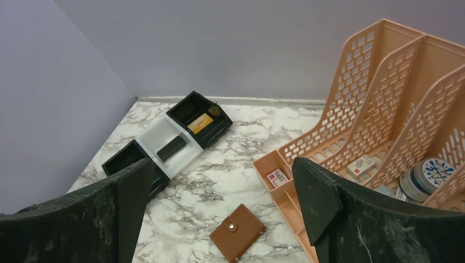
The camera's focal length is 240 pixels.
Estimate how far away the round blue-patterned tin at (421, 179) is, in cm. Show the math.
Physical size ≈ 8.9 cm
Opposite edges: (405, 195), (442, 159)
Size in pixels = √((442 - 405)² + (195 - 159)²) = 52 px
Distance = focal length · physical size / size in pixels = 240 · 8.9 / 52 = 41.1 cm
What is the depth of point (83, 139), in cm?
85.1
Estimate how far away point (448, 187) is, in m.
0.367
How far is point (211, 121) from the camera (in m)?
0.780
